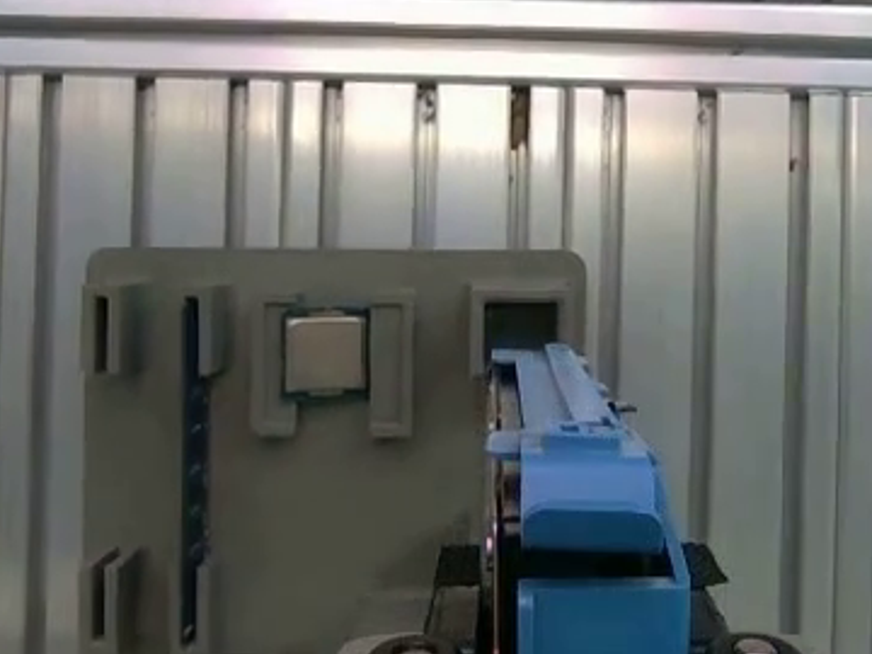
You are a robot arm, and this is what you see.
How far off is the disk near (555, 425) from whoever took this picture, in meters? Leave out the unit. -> 0.151
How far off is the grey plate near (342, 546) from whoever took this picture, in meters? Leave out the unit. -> 0.396
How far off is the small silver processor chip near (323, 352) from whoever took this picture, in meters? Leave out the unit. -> 0.388
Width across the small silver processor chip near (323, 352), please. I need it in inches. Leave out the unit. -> 1.3
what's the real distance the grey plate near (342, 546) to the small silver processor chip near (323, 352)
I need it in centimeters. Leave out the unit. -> 8.2
